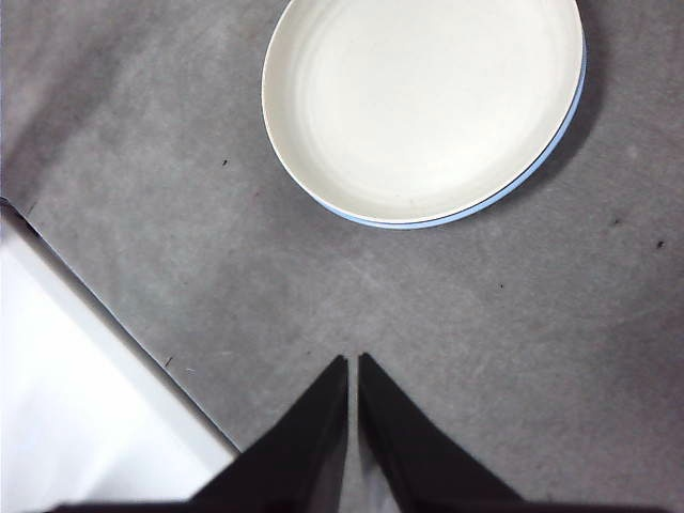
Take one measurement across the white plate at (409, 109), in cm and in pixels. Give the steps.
True size ~ 20.2 cm
Edge pixels: (264, 113), (571, 113)
Size in the image = 571 - 264 = 307 px
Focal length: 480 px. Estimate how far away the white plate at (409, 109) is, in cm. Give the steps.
Depth = focal length * true size / size in the image = 480 * 20.2 / 307 = 31.6 cm
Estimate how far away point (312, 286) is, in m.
0.334
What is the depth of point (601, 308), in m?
0.266
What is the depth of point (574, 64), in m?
0.275
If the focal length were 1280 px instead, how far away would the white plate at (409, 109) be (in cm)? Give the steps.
Depth = focal length * true size / size in the image = 1280 * 20.2 / 307 = 84.2 cm
